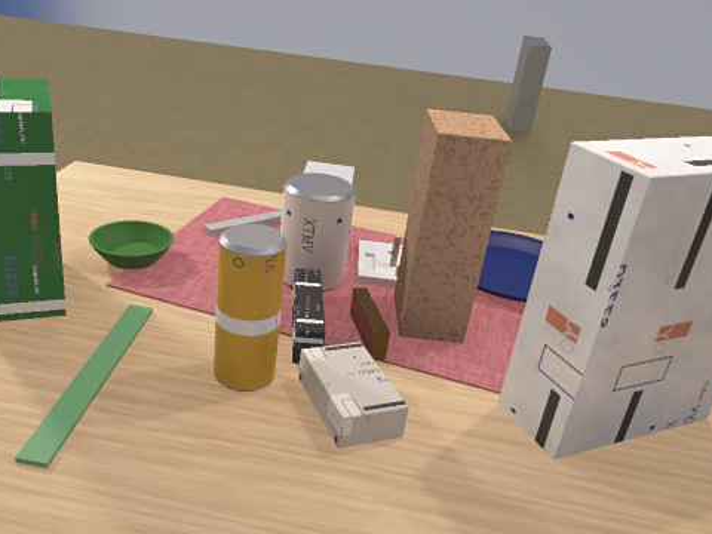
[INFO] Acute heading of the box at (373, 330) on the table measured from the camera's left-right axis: 76 degrees
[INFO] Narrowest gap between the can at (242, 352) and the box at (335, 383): 2.0 cm
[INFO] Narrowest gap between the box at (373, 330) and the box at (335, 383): 1.8 cm
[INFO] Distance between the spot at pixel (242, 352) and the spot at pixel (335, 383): 7.9 cm
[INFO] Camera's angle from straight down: 63 degrees
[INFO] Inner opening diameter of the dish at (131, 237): 8.2 cm
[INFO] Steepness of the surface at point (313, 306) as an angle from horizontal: 0 degrees
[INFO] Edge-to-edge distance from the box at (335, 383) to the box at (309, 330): 0.9 cm
